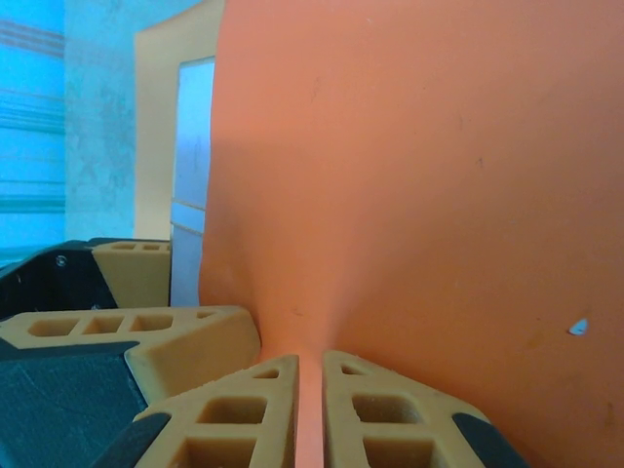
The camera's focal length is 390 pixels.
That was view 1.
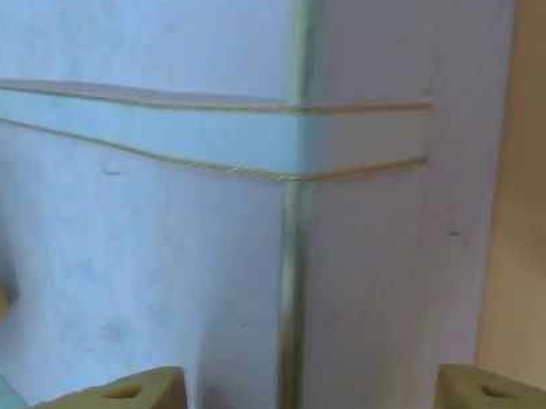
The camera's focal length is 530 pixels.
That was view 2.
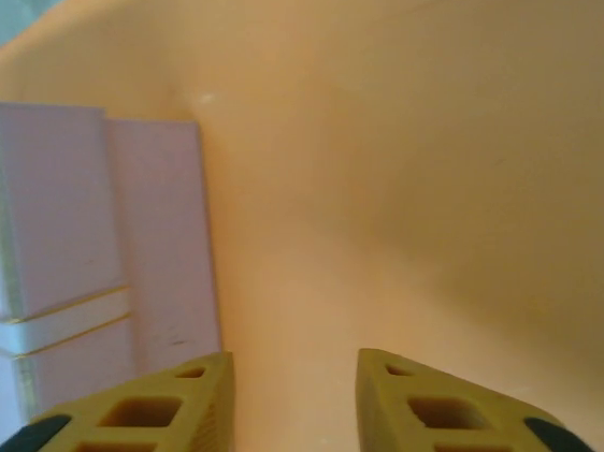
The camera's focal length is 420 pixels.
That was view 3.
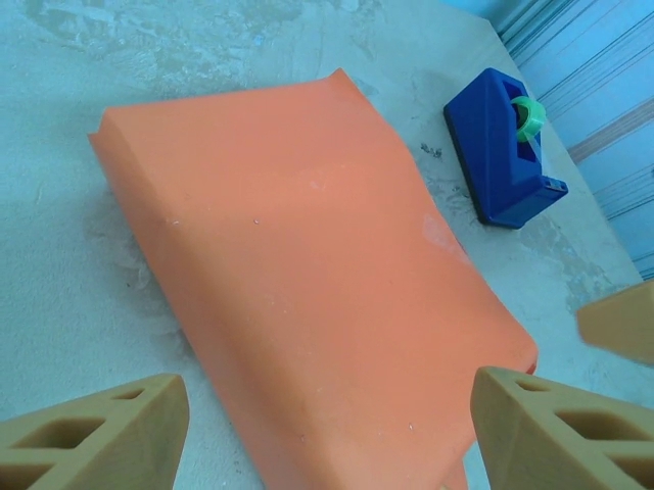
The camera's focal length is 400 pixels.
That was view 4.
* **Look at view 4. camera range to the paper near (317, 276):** 17.8 cm
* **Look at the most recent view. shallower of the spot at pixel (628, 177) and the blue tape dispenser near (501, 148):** the blue tape dispenser near (501, 148)
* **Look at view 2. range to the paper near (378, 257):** 8.4 cm
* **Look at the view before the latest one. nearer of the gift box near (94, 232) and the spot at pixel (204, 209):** the gift box near (94, 232)
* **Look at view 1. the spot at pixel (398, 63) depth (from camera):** 7.6 cm
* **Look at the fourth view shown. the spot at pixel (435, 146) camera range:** 41.3 cm
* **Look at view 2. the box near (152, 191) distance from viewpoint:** 9.5 cm
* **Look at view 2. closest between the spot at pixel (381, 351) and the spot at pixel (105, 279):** the spot at pixel (381, 351)
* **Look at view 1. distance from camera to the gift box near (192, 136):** 13.4 cm
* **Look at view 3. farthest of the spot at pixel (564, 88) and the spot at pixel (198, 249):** the spot at pixel (198, 249)
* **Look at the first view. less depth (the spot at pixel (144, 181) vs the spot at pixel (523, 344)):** the spot at pixel (523, 344)
